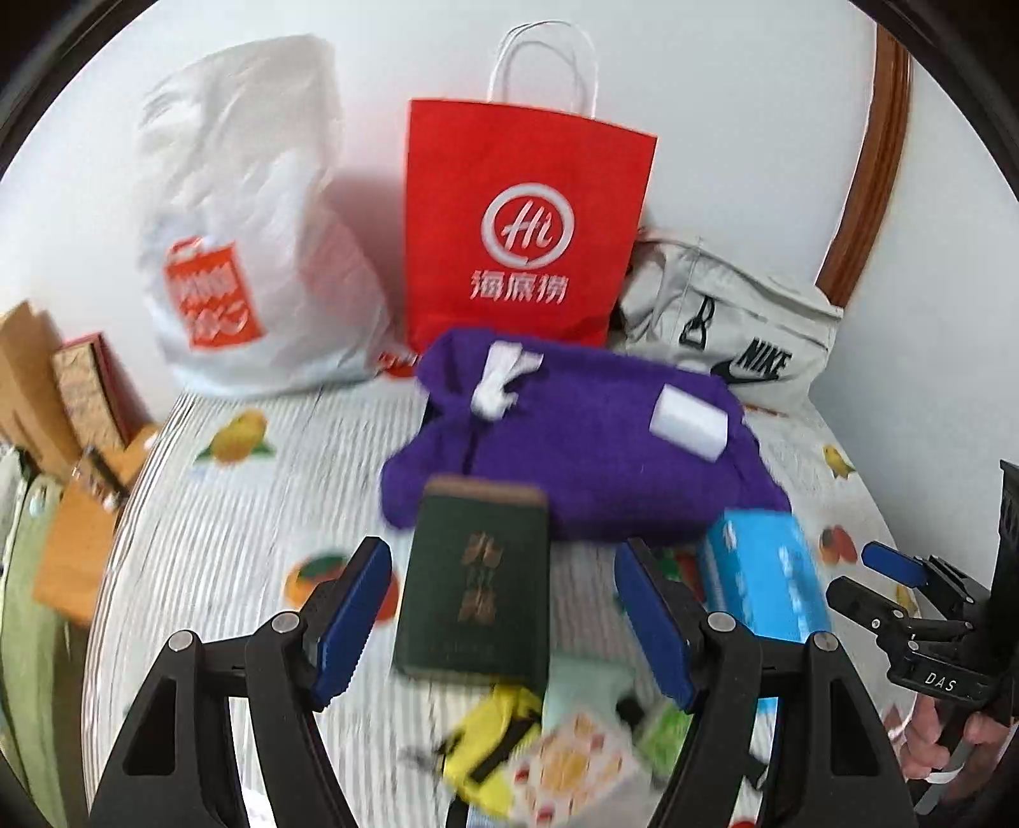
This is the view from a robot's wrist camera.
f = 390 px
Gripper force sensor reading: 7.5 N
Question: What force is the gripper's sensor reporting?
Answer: 7.5 N

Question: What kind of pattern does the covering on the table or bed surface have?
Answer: It has thin stripes with colourful fruit pictures scattered over it.

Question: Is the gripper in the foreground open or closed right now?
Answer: It is open.

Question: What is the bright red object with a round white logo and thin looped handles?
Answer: It is a paper shopping bag.

